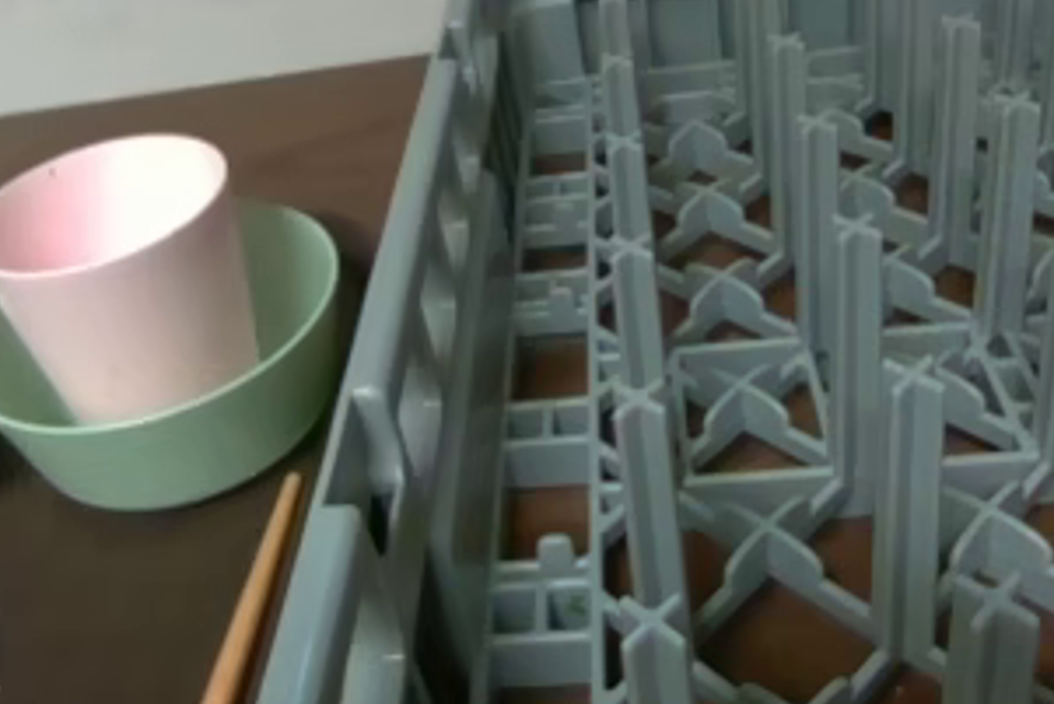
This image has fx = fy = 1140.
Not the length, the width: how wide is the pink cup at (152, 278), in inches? 2.5 inches.
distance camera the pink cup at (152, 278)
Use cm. 30.5 centimetres.
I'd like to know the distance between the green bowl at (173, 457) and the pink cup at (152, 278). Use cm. 5.3 centimetres.
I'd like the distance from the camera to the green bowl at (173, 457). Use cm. 31.8 centimetres.
